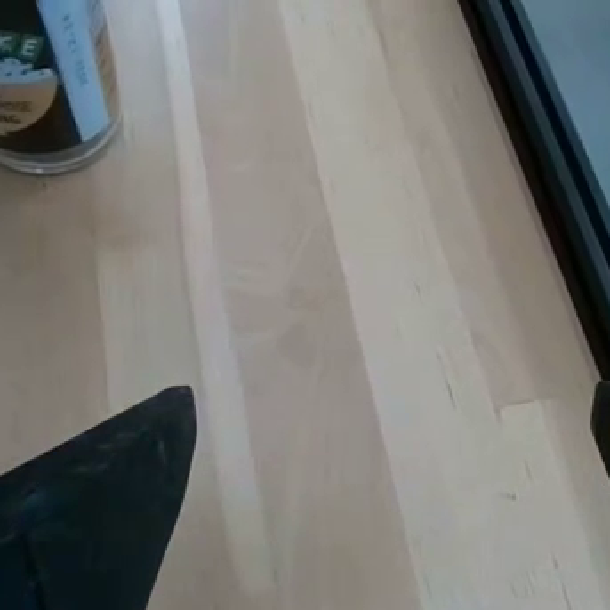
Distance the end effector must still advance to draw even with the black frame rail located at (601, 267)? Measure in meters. approximately 0.140 meters
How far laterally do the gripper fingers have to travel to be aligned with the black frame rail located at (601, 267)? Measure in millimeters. right by 102 millimeters
